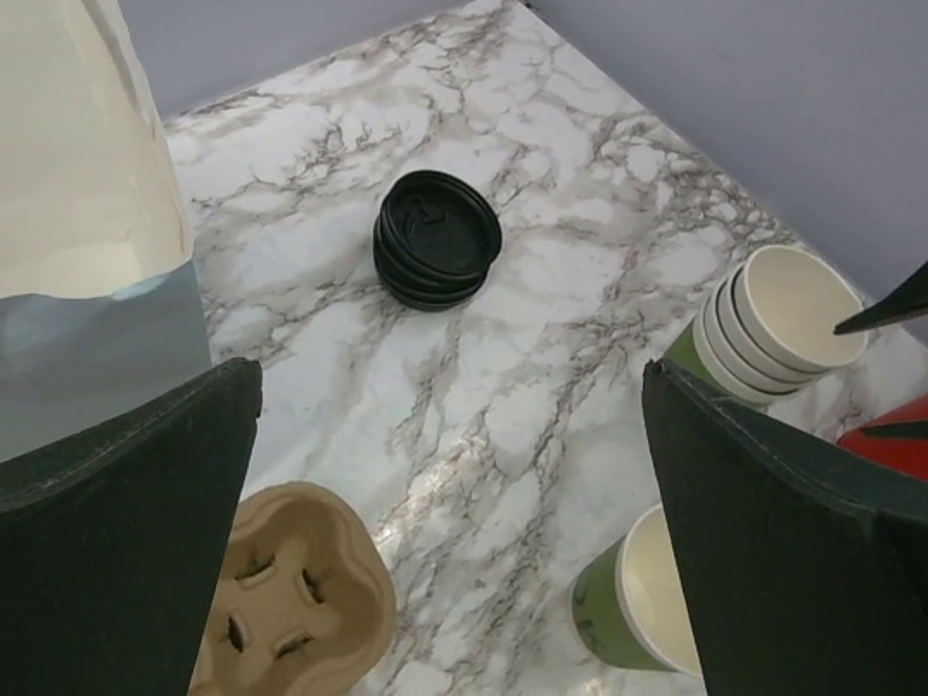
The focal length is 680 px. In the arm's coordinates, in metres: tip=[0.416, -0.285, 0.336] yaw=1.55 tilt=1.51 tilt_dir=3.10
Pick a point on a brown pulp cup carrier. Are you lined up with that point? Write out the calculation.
Brown pulp cup carrier: at (303, 619)
Going straight down, the gripper lands at: (328, 616)
Gap right in the picture ≈ -0.014 m
Gap up in the picture ≈ -0.001 m
Picture right, in the arm's axes = (cos(yaw), sin(yaw)) = (cos(1.55), sin(1.55)) = (0.021, 1.000)
Picture up, in the arm's axes = (-sin(yaw), cos(yaw)) = (-1.000, 0.021)
Move = gap right · picture right + gap up · picture up = -0.014 · (0.021, 1.000) + (-0.001) · (-1.000, 0.021) = (0.001, -0.014) m
Goal = tip + move = (0.416, -0.285) + (0.001, -0.014) = (0.417, -0.299) m
Distance to move = √(0.001² + (-0.014)²) = 0.014 m
Lined up (within 0.02 m)? 0.014 < 0.02, so yes
